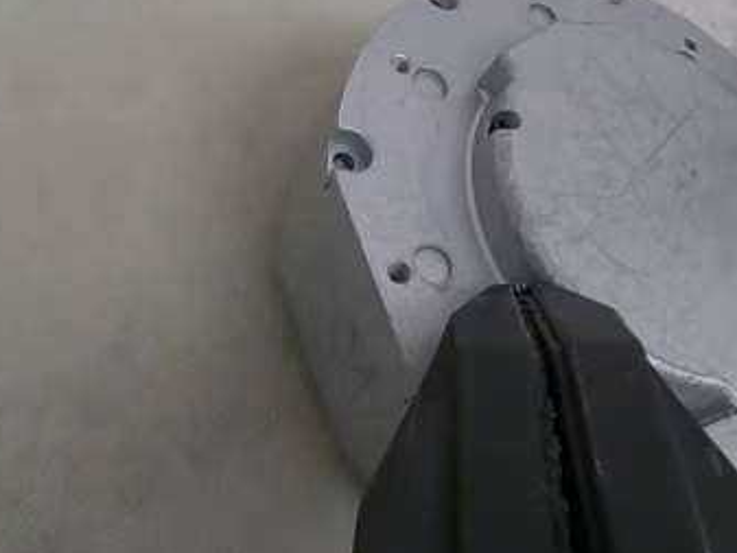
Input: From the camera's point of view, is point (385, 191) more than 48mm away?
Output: Yes
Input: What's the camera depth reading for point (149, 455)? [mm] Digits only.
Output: 124
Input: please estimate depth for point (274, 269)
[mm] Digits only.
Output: 144
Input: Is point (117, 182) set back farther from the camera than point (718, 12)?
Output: No
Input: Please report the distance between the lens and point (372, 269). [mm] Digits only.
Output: 99
